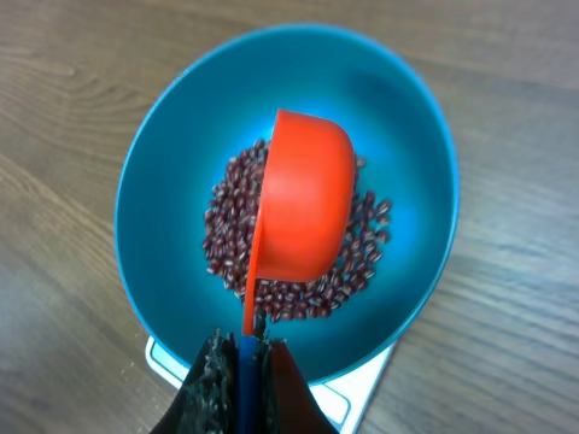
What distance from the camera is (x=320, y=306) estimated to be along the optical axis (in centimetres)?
21.7

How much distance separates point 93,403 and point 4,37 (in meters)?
0.46

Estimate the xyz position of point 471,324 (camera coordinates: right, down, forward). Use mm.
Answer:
(103, 61, 231)

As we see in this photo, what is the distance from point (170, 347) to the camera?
17.9 cm

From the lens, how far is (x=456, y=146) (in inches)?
9.93

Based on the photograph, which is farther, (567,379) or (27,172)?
(27,172)

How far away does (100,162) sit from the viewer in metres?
0.36

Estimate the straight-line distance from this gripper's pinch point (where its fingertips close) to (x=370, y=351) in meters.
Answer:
0.07

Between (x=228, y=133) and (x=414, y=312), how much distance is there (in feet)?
0.51

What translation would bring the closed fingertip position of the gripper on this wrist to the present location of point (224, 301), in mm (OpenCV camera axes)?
(-31, 16, 138)

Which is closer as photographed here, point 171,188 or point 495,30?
point 171,188

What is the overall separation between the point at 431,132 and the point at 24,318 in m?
0.39

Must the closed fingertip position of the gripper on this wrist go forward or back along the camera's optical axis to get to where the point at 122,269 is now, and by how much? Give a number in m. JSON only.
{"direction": "forward", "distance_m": 0.101}

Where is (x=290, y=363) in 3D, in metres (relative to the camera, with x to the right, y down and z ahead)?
(0.000, 0.029, 0.077)

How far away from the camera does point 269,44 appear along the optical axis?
195 mm

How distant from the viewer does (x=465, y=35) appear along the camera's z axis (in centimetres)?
26.4

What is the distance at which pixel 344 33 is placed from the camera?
17.3 centimetres

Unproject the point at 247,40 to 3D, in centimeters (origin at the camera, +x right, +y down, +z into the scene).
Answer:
(-2.1, -8.8, 19.4)

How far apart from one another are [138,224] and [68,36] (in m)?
0.33

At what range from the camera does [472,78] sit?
25.7 cm

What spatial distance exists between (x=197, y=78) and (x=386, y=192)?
0.12 metres

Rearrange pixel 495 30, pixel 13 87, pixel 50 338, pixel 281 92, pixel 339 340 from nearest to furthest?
pixel 339 340
pixel 281 92
pixel 495 30
pixel 50 338
pixel 13 87

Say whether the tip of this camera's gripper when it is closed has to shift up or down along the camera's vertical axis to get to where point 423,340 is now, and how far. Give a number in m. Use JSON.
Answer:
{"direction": "down", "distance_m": 0.038}

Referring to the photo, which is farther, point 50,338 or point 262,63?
point 50,338

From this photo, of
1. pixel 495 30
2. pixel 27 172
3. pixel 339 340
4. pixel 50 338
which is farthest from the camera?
pixel 27 172

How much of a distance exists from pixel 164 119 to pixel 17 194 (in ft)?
0.94

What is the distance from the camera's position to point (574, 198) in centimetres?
22.6
